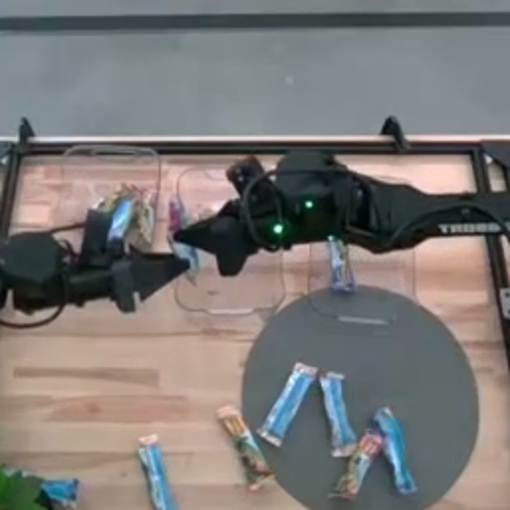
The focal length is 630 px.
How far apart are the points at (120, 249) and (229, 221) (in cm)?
24.5
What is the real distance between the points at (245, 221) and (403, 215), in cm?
18.1
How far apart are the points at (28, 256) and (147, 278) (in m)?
0.15
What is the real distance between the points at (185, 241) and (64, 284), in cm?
15.5
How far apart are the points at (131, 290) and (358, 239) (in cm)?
25.8
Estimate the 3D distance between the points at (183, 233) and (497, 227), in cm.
36.0
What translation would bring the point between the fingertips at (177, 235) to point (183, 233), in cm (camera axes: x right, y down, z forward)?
0.9, -0.2, -1.5
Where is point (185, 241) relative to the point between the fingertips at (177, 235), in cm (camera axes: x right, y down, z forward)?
1.1, 0.7, -1.2
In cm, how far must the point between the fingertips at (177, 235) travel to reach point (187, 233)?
2.2
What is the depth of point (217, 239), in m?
0.69
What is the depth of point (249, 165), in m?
0.73
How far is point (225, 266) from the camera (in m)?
0.70
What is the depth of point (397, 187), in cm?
71.7
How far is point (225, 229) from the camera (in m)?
0.68
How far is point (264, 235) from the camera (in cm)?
74.5
